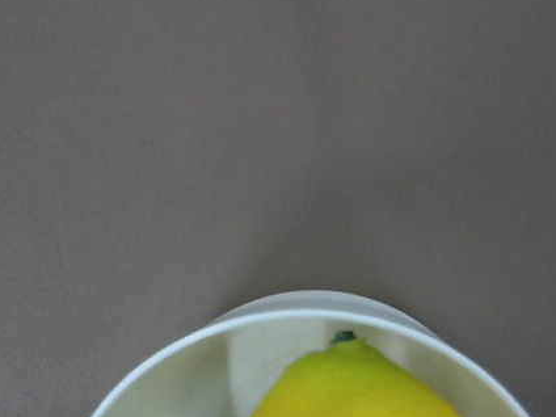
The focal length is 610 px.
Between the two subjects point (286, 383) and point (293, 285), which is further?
point (293, 285)

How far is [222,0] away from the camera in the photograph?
0.167 meters

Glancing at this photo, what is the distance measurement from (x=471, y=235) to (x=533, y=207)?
1.9 centimetres

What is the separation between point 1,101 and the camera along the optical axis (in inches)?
7.03

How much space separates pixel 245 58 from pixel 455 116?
61 millimetres

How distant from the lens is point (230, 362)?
7.14 inches

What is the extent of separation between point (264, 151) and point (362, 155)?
0.028 metres

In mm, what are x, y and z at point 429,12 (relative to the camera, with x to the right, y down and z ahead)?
(41, -54, 163)

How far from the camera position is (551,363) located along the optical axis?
0.176 meters

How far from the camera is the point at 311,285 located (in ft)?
0.590

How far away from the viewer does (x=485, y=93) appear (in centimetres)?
16.5

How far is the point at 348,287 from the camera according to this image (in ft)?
0.588

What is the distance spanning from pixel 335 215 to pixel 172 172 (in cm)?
4.8

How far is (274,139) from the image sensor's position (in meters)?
0.172

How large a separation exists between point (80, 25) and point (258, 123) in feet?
0.187

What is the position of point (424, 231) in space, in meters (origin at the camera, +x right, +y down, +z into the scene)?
(0.042, 0.007, 0.173)

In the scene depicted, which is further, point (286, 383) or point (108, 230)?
point (108, 230)

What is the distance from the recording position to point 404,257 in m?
0.175

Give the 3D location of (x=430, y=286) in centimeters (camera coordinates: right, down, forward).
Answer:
(4.4, 2.3, 17.6)

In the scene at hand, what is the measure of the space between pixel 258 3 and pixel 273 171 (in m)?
0.047
